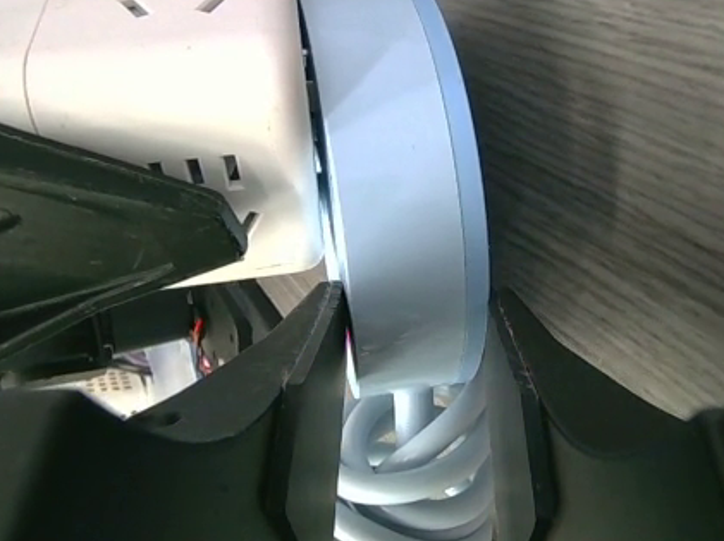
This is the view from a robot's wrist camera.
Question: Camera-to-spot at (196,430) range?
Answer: Approximately 2.8 inches

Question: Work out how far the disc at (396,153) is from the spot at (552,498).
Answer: Approximately 2.8 inches

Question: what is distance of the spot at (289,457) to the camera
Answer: Approximately 3.4 inches

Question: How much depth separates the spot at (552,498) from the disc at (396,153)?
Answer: Approximately 2.0 inches

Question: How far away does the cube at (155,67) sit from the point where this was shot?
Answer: Approximately 4.3 inches

